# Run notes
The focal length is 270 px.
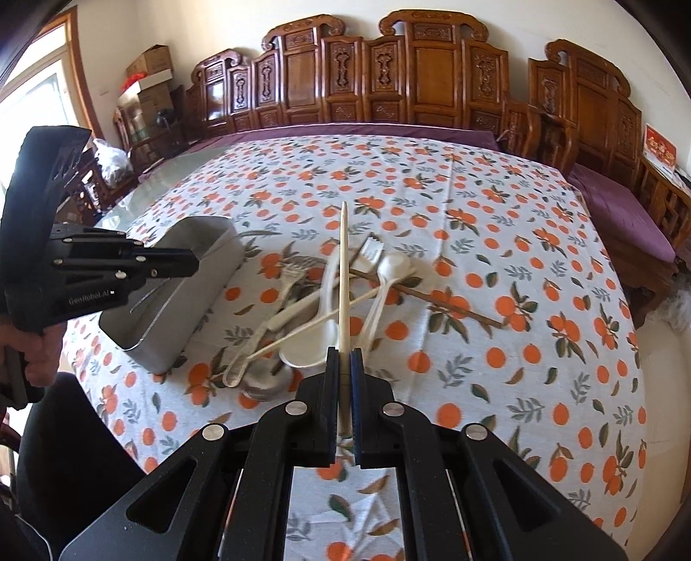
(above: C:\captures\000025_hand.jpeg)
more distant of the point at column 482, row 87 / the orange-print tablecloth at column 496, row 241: The point at column 482, row 87.
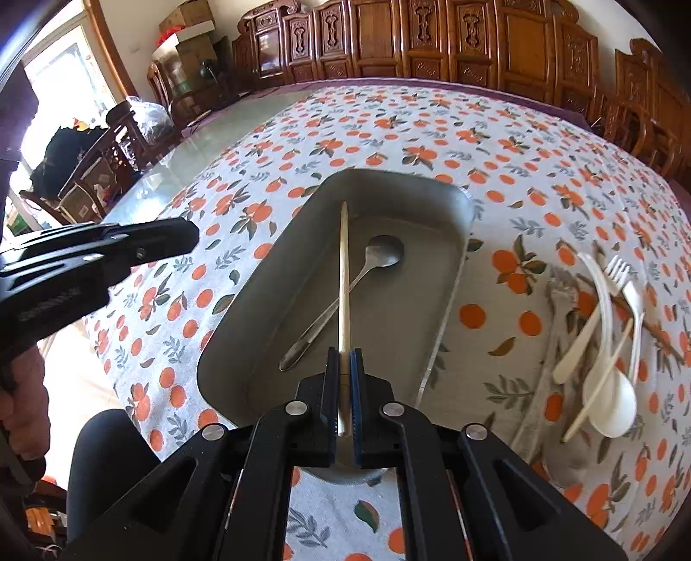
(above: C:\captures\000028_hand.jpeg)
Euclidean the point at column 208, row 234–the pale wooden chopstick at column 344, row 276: 22 cm.
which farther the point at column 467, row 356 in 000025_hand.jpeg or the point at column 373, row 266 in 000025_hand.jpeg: The point at column 373, row 266 in 000025_hand.jpeg.
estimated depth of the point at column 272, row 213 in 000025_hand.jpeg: 40 cm.
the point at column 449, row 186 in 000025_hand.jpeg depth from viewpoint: 40 cm.
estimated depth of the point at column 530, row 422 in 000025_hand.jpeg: 16 cm.
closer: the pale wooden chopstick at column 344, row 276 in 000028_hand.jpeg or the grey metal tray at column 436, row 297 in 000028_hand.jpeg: The pale wooden chopstick.
